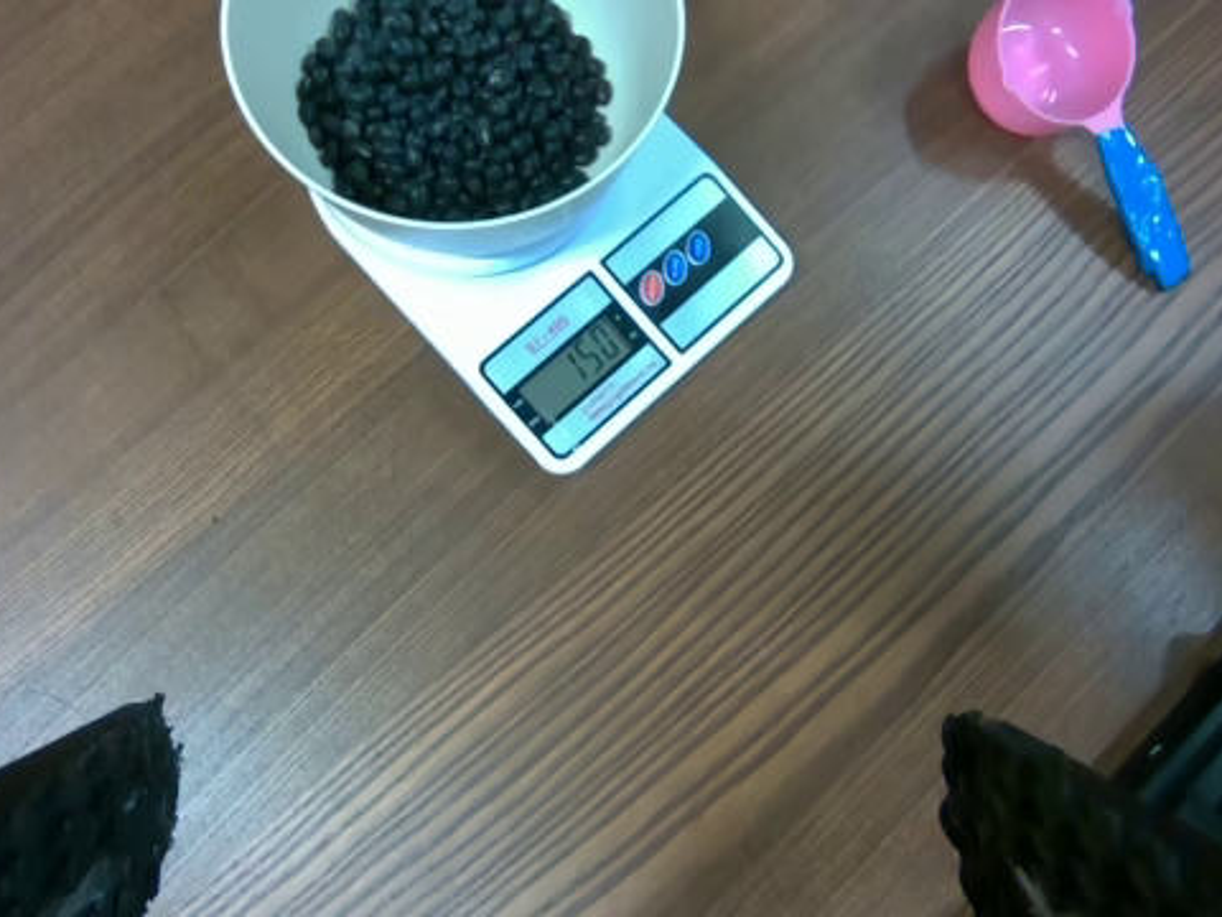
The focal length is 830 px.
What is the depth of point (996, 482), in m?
0.383
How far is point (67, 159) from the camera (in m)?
0.390
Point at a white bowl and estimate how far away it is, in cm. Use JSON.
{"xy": [630, 42], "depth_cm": 34.2}
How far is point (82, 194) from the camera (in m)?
0.388
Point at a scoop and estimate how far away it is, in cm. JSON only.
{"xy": [1052, 47], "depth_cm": 38.6}
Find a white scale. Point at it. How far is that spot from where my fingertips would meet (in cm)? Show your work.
Where the fingertips would meet: at (571, 753), depth ≈ 9.5 cm
White scale: at (571, 334), depth ≈ 36.3 cm
Forward = object depth - fingertip depth = 36.3 - 9.5 = 26.8 cm
Right of the fingertips ≈ -0.3 cm
Down from the fingertips ≈ -8.9 cm
Total distance = √(forward² + right² + down²) = √(26.8² + (-0.3)² + (-8.9)²) = 28.2 cm
